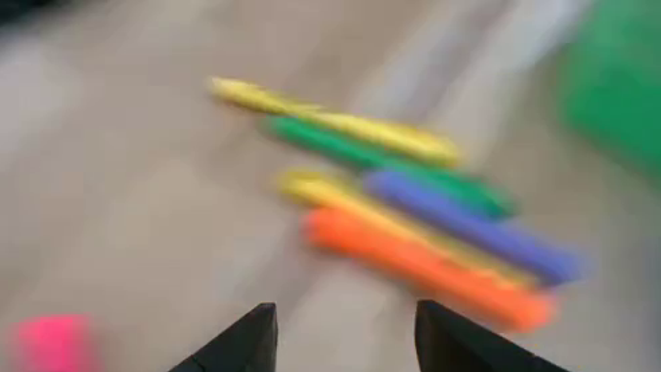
Query: Please state the horizontal and vertical adjustment that aligns the gripper's axis with the pink marker at pixel (54, 341). Give it in centimeters.
Result: 9.8 centimeters to the left, 3.2 centimeters down.
Query: How far across, left or right, is the orange marker at pixel (515, 306) from the jaws, in centimeters?
Result: 9.2 centimeters to the right.
Query: Is the green marker at pixel (347, 149) at a distance of less than 8 centimeters from the tips of the gripper fingers?
Result: No.
